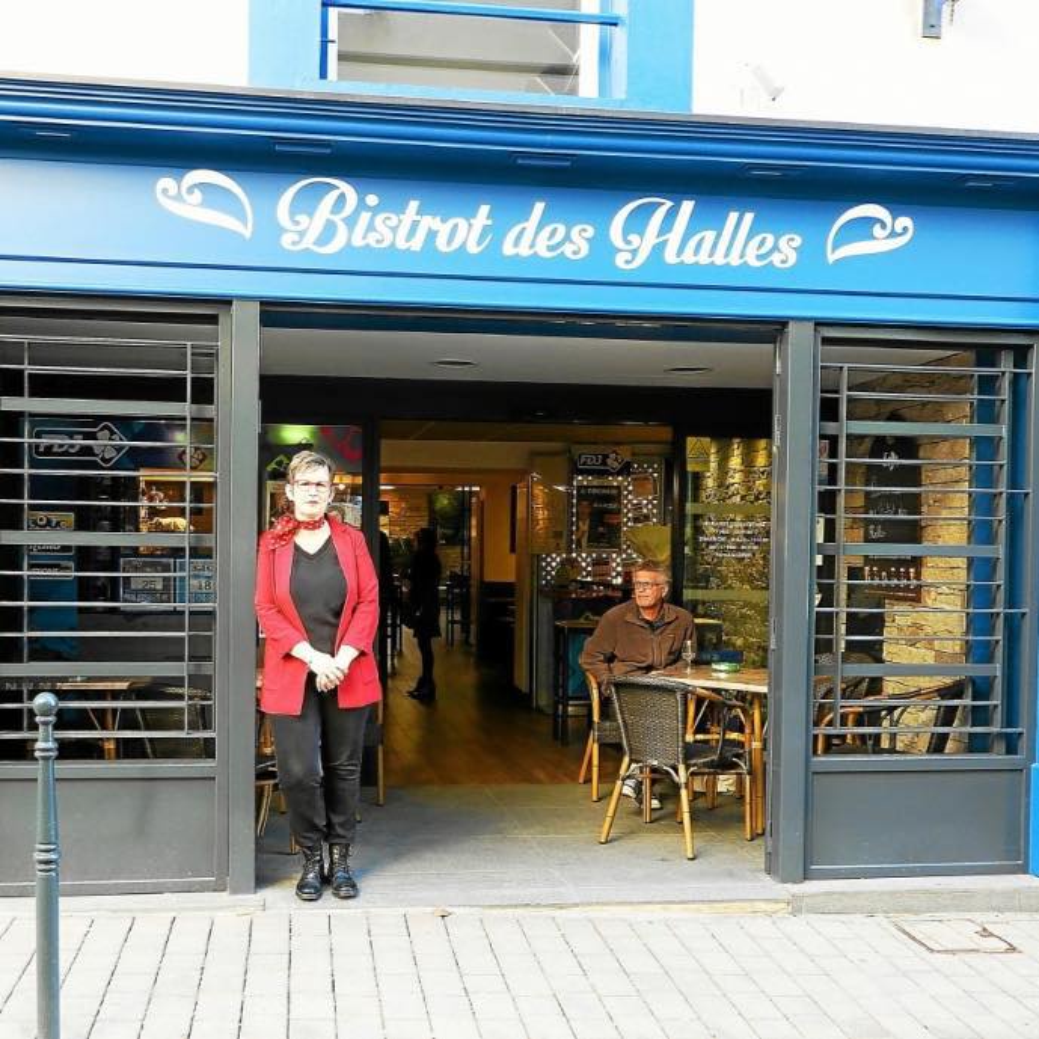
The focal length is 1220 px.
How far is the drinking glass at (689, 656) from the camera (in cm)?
741.4
